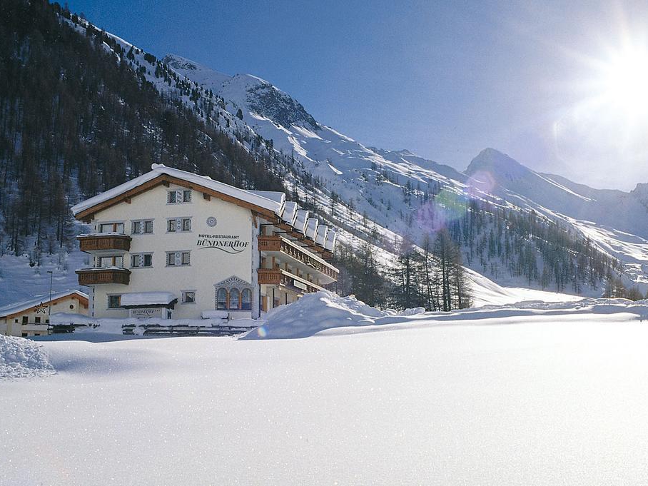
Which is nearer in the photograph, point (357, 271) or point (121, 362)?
point (121, 362)

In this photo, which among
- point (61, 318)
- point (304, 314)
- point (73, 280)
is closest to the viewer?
point (304, 314)

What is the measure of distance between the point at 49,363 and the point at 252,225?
2975cm

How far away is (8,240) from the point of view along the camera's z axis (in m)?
73.3

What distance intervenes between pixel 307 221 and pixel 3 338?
4246 centimetres

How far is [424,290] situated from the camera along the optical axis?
6306 cm

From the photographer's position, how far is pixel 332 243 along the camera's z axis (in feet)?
198

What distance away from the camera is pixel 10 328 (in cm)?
4322

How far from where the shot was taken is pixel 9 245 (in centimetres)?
7198

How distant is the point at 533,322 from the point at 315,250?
37.5 metres

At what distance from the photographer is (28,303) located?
44.0m

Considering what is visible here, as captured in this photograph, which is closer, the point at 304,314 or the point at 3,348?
the point at 3,348

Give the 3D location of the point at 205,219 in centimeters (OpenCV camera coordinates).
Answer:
(-879, -174, 3955)

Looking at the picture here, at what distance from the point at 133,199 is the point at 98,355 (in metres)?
33.4

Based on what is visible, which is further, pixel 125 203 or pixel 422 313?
pixel 125 203

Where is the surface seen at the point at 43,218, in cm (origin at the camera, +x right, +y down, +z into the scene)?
(-4222, -375, 8099)

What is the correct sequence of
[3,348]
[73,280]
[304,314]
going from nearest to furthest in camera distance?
[3,348]
[304,314]
[73,280]

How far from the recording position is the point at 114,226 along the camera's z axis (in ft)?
136

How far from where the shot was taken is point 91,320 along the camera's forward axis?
37840mm

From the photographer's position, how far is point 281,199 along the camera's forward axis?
43.5 metres

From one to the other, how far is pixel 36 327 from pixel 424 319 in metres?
36.5

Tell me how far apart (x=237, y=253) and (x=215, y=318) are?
16.4ft

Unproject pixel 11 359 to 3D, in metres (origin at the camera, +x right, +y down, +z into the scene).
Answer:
(-5.50, 2.05, 9.49)
